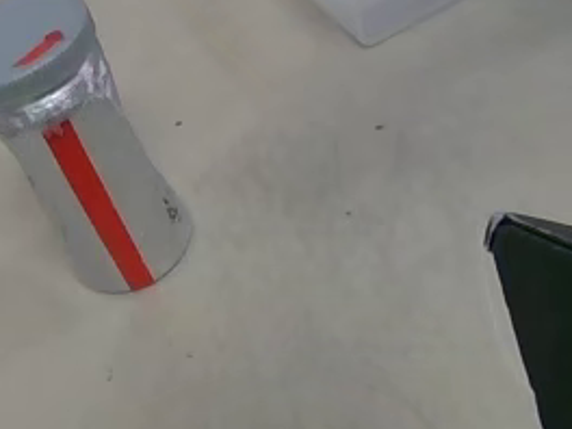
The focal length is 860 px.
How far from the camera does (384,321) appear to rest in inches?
11.74

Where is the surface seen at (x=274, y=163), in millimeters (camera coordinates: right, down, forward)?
(-6, -21, 350)

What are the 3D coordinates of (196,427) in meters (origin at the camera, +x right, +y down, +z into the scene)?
(-0.030, 0.071, 0.285)

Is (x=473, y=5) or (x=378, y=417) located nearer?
(x=378, y=417)

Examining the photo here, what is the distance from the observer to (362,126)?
35.2 centimetres

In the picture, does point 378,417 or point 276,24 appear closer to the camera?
point 378,417

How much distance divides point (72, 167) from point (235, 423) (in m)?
0.099

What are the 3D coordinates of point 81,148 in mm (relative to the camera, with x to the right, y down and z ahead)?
(-64, -21, 262)

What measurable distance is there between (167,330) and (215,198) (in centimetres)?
6.1

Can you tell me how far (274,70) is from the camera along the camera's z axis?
1.260 feet

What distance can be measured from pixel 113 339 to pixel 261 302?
0.056m

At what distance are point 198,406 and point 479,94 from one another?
0.164 m

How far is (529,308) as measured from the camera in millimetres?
104

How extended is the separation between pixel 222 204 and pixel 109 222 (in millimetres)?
62

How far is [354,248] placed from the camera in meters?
0.318

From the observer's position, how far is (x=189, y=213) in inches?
13.45

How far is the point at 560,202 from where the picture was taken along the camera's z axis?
1.024ft

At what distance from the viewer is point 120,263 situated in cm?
30.8

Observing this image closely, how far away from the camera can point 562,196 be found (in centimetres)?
31.4

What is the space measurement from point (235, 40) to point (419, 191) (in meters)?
0.127
